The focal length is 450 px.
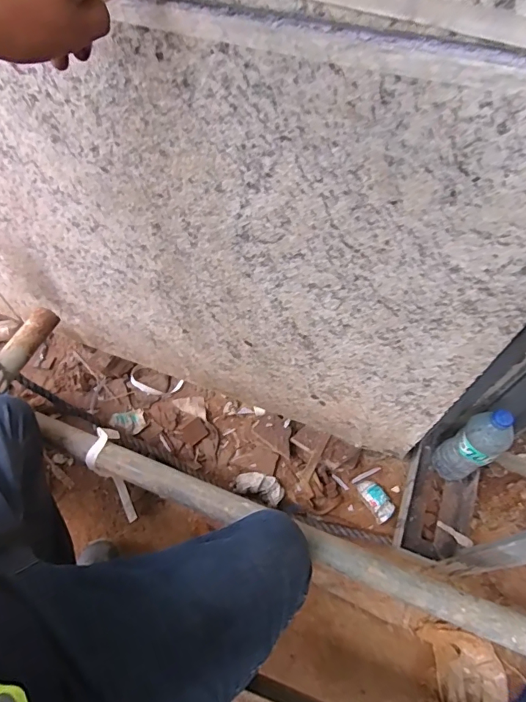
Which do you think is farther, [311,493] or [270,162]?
[311,493]

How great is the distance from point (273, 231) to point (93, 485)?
0.800m

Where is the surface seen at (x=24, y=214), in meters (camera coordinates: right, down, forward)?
(-0.399, -0.228, 0.733)

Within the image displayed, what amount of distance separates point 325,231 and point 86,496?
859mm

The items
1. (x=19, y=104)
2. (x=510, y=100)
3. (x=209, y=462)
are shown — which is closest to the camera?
(x=510, y=100)

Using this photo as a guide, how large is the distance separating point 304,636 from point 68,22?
3.322 ft

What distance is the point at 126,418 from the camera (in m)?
1.088

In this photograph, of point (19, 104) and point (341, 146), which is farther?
point (19, 104)

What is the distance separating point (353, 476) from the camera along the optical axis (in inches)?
42.20

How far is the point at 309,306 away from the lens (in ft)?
2.167

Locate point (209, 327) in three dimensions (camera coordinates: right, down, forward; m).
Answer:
(-0.099, -0.044, 0.824)

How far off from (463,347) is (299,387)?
34.9 centimetres

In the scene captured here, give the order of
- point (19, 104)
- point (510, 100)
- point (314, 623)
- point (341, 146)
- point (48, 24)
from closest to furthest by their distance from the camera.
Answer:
point (48, 24)
point (510, 100)
point (341, 146)
point (19, 104)
point (314, 623)

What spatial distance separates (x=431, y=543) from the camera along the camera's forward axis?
0.935m

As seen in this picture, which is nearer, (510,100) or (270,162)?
(510,100)

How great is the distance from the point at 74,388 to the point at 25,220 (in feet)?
1.744

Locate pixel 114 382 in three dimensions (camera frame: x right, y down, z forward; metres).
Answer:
(-0.395, 0.083, 1.172)

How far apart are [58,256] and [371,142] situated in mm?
618

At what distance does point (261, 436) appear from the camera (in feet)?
3.443

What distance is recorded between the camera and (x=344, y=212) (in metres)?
0.495

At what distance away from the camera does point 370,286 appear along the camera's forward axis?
1.889ft

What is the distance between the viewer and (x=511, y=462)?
1.024 meters

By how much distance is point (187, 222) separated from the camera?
60.2 centimetres
